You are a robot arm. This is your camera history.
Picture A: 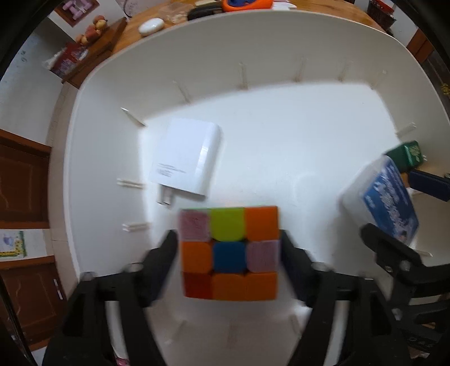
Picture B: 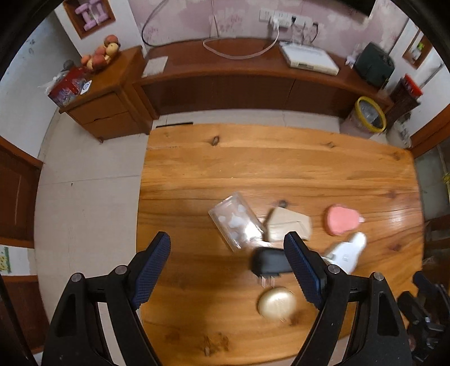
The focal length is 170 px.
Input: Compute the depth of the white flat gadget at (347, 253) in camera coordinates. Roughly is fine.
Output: Somewhere near 19 cm.
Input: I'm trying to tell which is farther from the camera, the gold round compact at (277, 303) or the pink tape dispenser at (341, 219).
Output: I'd go with the pink tape dispenser.
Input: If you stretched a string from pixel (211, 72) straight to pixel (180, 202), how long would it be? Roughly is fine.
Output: roughly 74 cm
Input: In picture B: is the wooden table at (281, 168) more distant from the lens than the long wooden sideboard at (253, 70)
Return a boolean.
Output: false
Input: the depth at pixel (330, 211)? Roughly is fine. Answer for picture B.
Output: The depth is 21 cm.
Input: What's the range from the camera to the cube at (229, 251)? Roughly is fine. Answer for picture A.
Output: It's 9 cm away.
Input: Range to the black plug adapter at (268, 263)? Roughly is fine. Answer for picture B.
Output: I'd estimate 19 cm.
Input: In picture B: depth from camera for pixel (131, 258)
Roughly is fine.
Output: 80 cm, roughly.
